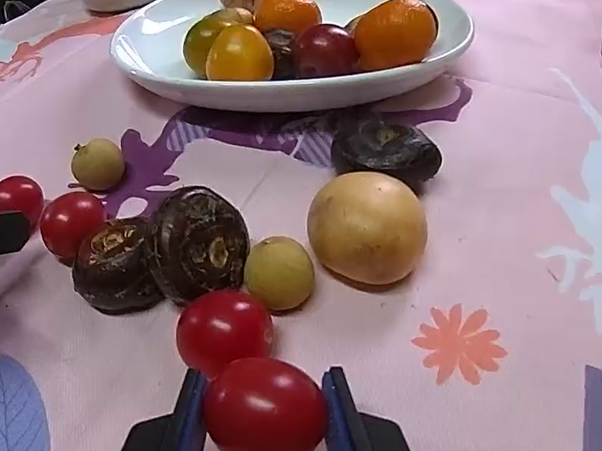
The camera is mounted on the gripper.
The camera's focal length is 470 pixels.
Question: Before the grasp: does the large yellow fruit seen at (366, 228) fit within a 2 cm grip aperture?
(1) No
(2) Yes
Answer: 1

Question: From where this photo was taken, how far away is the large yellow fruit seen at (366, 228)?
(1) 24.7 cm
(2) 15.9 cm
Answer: 2

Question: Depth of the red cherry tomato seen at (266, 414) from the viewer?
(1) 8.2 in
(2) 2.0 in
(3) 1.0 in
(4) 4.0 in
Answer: 4

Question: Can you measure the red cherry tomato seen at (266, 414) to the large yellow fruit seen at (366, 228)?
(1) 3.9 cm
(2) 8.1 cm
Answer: 2

